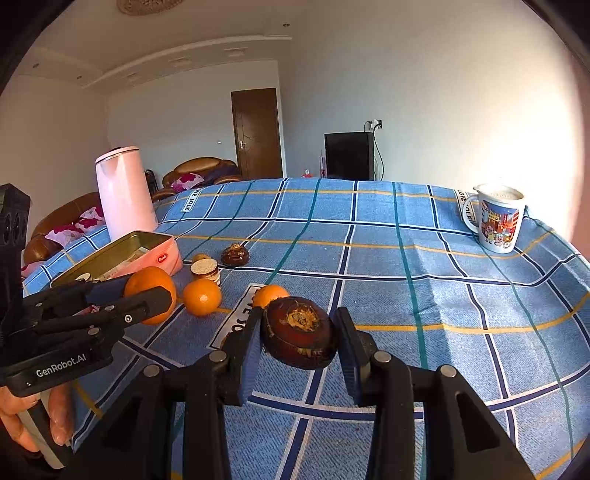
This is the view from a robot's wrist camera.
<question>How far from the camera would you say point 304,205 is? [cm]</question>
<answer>Approx. 42.7 cm.</answer>
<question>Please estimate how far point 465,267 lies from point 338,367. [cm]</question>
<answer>Approx. 22.2 cm.</answer>
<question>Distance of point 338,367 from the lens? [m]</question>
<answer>Approx. 0.150 m.</answer>
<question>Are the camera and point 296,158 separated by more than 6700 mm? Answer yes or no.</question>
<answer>No.</answer>
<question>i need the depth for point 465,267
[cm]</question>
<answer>Approx. 24.0 cm.</answer>
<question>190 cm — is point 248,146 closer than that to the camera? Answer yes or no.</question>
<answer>No.</answer>
